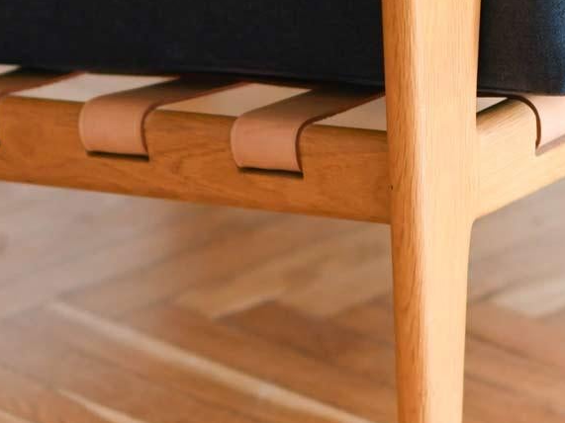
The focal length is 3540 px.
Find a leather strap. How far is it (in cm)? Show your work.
Position in the image: (132, 113)
Edges: (78, 139), (245, 83)
Apparent size = sqrt((245 - 78)**2 + (139 - 83)**2) = 176 px
Real size ~ 11.7 cm
Depth = focal length * real size / apparent size = 3540 * 11.7 / 176 = 235.3 cm
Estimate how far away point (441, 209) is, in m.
2.20
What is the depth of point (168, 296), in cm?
274.0
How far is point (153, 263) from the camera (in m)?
2.81
